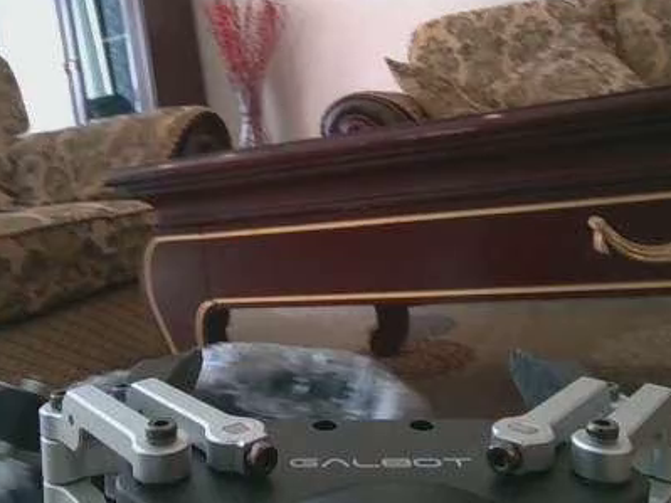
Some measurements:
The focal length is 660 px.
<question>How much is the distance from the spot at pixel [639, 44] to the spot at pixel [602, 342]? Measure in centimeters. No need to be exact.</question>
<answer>roughly 124 centimeters</answer>
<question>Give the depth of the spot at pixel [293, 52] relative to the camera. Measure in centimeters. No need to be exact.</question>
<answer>Around 307 centimeters.</answer>
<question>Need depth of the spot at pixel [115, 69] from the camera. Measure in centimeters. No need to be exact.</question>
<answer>311 centimeters or so.</answer>
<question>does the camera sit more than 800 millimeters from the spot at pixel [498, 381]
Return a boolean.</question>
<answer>true</answer>
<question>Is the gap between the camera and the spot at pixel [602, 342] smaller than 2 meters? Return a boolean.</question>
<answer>true</answer>
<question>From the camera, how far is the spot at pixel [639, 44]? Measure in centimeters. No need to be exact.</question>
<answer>It's roughly 221 centimeters from the lens.</answer>
